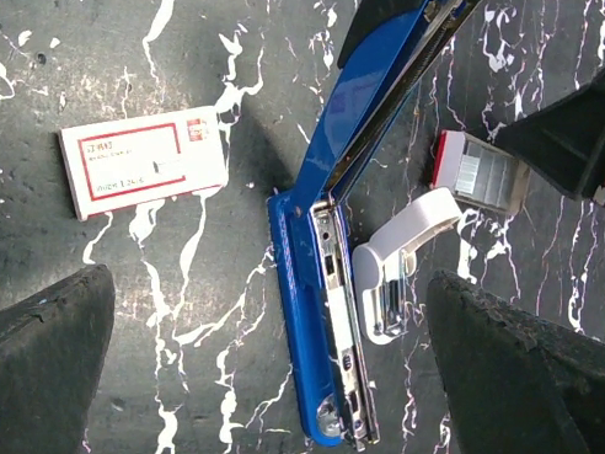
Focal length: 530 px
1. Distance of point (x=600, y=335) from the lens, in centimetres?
Roughly 46.4 cm.
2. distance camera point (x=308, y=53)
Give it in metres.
Around 0.281 m.
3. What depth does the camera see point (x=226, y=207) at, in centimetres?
Point (x=226, y=207) sits about 26.9 cm away.
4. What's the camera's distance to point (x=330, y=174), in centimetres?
I'd say 24.1 cm.
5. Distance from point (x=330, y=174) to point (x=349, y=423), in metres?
I'd say 0.139 m.
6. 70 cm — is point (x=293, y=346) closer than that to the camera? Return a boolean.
True
